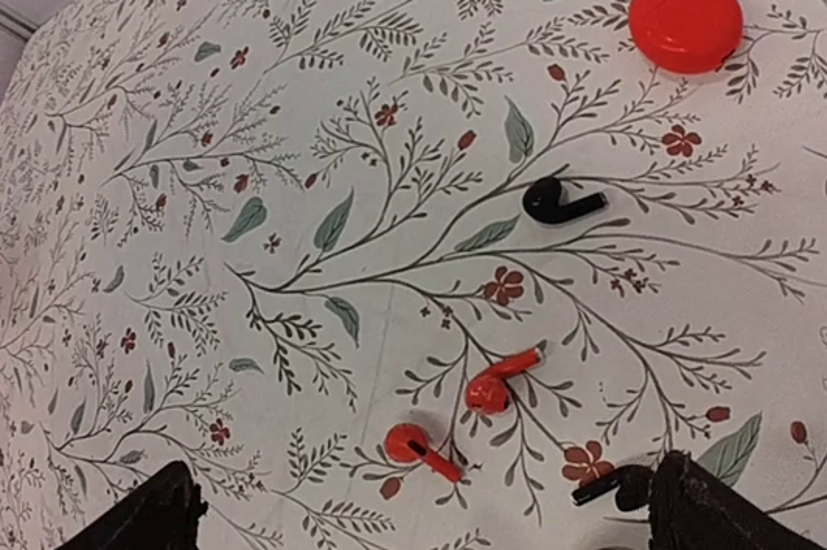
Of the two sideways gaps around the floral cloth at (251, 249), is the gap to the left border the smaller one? yes
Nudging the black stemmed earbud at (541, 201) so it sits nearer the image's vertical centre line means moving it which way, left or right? left
